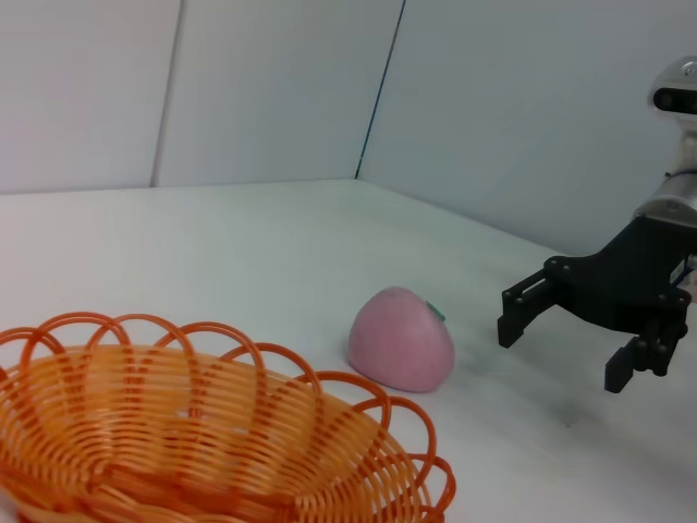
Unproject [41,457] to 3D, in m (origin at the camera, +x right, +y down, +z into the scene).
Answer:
(-0.110, 0.071, 0.247)

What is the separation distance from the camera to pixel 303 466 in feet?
0.90

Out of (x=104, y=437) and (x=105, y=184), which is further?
(x=105, y=184)

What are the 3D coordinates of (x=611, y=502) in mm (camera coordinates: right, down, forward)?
(131, 115, 324)

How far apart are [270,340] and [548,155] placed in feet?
1.72

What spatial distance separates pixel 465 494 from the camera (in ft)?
0.99

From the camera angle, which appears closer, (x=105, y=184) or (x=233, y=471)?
(x=233, y=471)

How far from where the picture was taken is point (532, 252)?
0.77 meters

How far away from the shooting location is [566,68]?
2.508 feet

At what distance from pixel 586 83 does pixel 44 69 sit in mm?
566

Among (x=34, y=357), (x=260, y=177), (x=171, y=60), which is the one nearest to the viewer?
(x=34, y=357)

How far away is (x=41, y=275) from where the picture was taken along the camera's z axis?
1.315 ft

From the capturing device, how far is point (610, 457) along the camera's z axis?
1.199ft

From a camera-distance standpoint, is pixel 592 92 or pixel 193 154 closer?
pixel 193 154

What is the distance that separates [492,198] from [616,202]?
0.14 metres

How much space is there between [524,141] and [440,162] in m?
0.11

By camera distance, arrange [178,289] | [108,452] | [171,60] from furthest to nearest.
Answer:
[171,60] → [178,289] → [108,452]

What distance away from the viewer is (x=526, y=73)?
0.79 metres

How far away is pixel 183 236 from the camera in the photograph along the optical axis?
523mm

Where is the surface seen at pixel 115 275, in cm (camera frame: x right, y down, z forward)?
(-14.4, 0.7, 42.7)

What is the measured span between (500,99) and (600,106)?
0.374ft

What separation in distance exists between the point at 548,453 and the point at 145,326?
0.751ft

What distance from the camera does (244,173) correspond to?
2.373 feet
